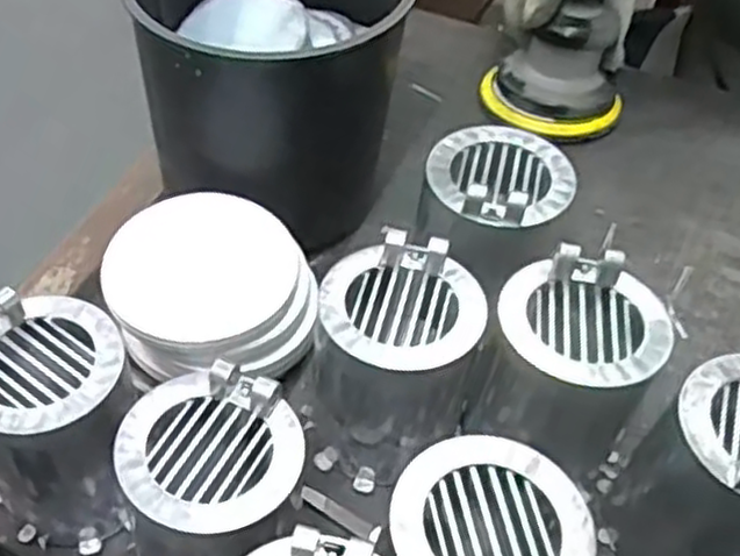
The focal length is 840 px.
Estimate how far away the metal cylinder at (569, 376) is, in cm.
47.1
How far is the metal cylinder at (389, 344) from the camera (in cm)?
47.7
